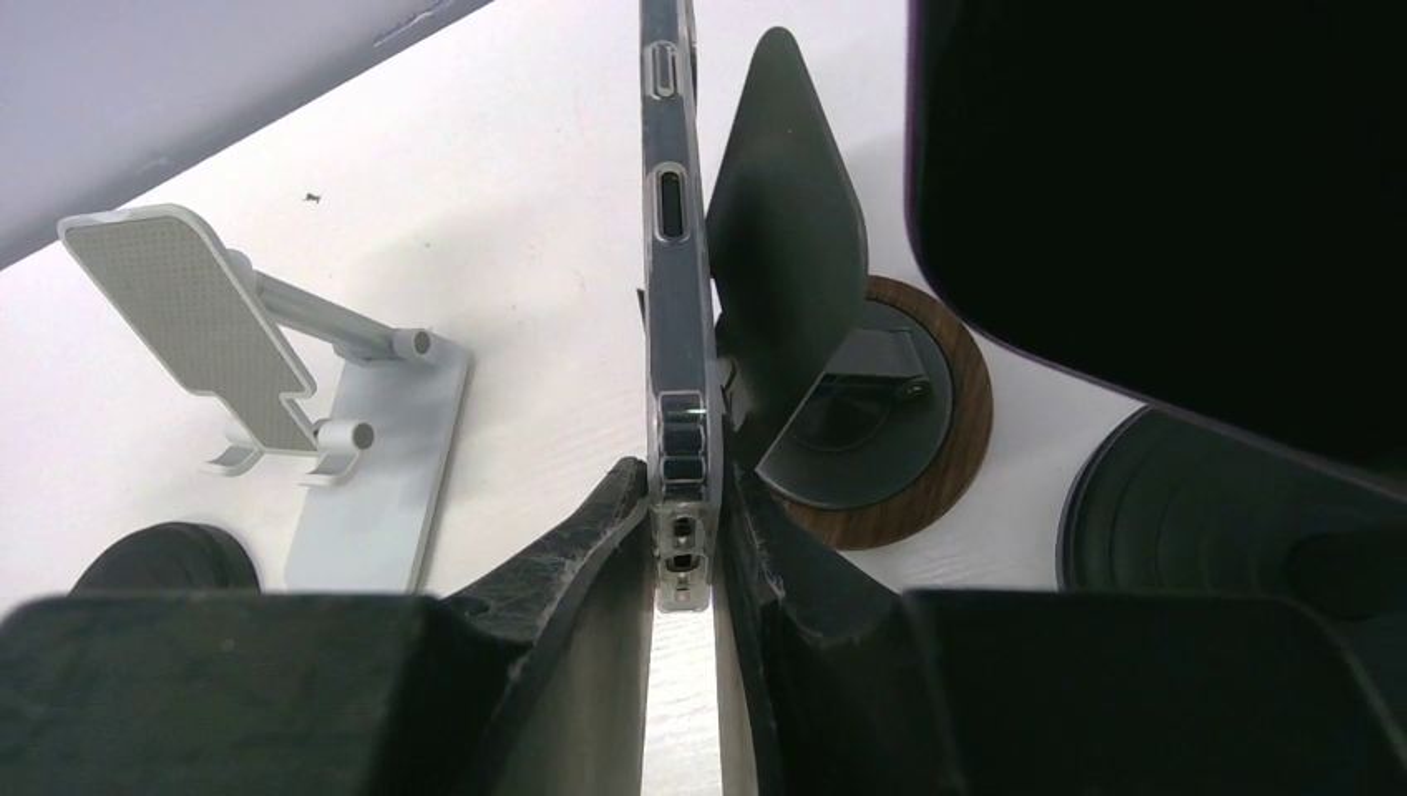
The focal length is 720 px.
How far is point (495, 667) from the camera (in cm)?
3.9
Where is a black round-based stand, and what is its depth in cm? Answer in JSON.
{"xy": [188, 556], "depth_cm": 30.0}
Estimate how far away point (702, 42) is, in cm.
31.9
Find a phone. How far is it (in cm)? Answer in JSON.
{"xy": [686, 398], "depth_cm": 10.8}
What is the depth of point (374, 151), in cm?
36.9
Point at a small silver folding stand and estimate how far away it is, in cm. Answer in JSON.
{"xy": [203, 307], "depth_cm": 21.7}
